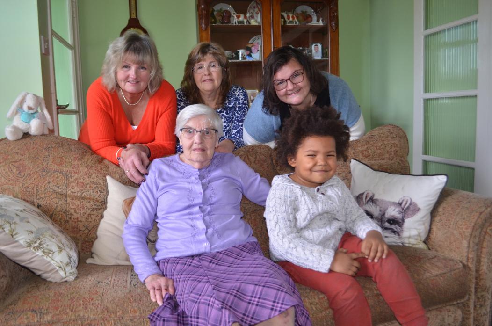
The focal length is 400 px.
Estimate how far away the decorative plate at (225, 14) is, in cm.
371.9
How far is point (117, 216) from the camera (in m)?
1.606
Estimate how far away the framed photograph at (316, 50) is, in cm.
392.2
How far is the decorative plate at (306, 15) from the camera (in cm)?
387.5
